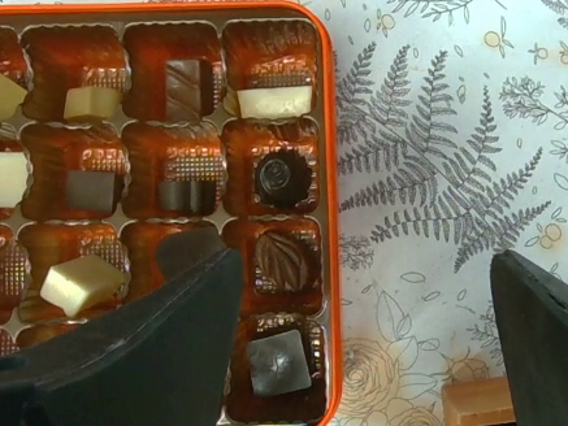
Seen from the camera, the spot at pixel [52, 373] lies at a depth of 8 centimetres.
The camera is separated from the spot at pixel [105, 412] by 8 centimetres.
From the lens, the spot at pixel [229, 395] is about 25 centimetres away.
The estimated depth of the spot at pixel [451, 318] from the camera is 28 centimetres.
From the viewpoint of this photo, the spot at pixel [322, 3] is 29 centimetres away.
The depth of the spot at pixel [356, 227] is 29 centimetres.
